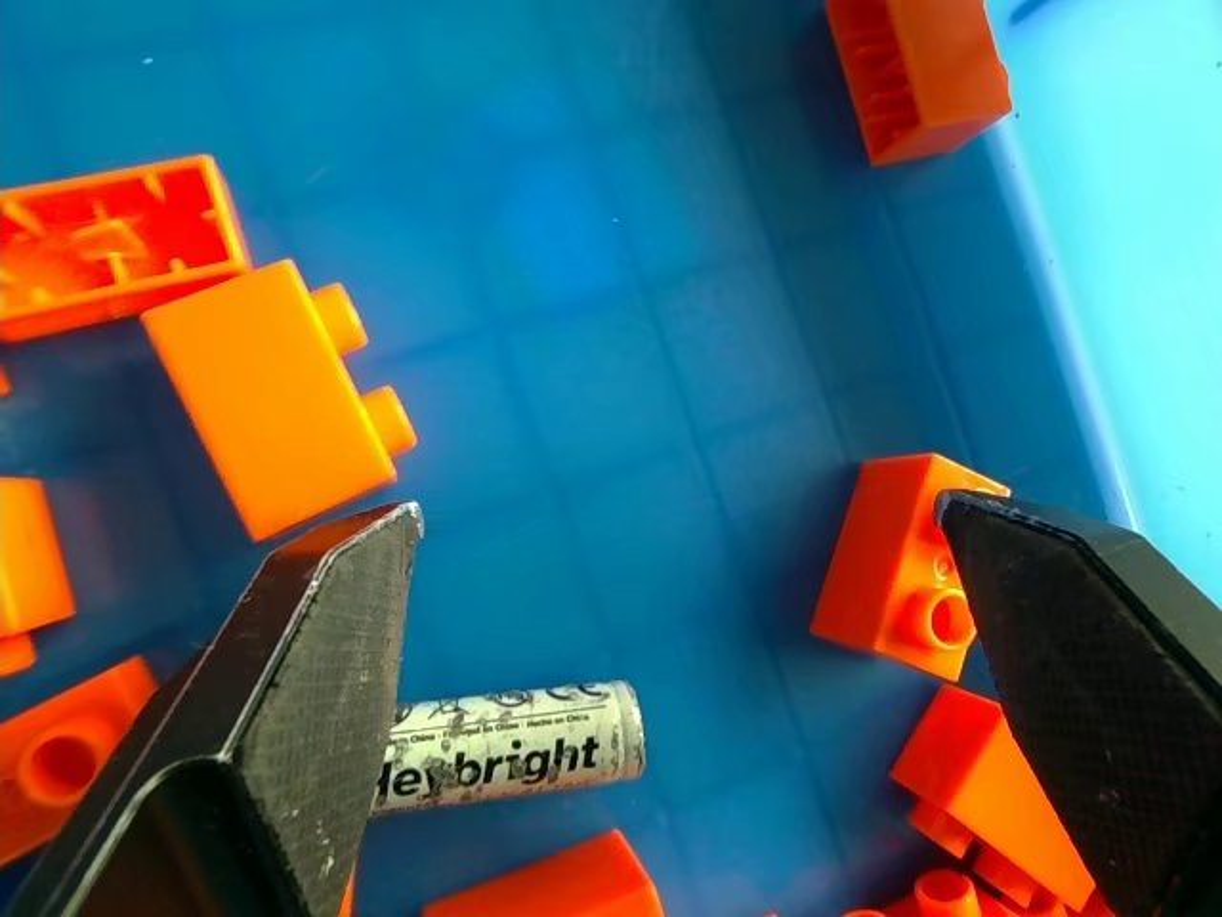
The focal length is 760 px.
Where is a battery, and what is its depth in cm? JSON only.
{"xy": [512, 740], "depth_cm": 11.3}
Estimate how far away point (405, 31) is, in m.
0.128
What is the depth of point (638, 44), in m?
0.137
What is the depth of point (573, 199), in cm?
13.3
